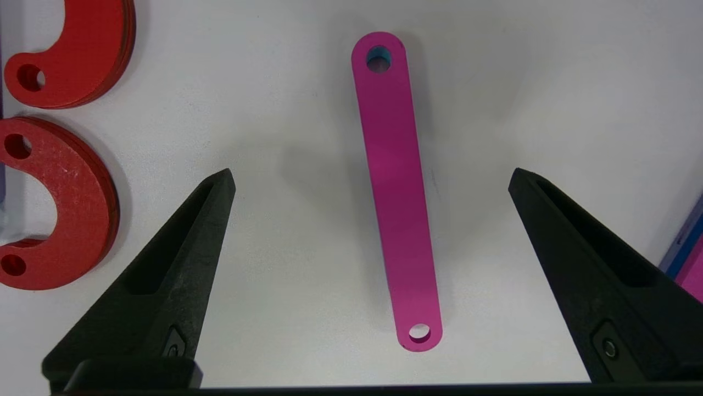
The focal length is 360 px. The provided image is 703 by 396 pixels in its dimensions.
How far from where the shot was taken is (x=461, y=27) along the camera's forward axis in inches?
5.32

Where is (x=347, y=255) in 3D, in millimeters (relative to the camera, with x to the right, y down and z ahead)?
(0, 26, 155)

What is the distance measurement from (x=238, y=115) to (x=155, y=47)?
40 mm

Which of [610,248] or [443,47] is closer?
[610,248]

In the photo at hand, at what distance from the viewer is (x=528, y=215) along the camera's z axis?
109mm

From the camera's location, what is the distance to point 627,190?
0.495 feet

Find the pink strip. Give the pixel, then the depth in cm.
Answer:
[399,198], 13.8 cm

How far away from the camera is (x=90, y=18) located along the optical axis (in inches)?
4.89

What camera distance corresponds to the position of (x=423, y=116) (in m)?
0.14

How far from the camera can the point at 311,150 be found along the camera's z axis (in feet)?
0.47

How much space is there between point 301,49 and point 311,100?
0.064ft

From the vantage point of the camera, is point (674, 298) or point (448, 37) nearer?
point (674, 298)

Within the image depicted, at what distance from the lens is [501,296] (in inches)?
6.35

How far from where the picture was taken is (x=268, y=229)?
152 mm

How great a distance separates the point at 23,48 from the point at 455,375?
0.750ft

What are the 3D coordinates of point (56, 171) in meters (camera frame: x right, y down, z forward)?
(-0.113, -0.009, 0.136)

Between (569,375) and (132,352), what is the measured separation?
19.3 centimetres

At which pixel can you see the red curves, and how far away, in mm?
(72,209), 140 mm

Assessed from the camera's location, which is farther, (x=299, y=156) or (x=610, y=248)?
(x=299, y=156)
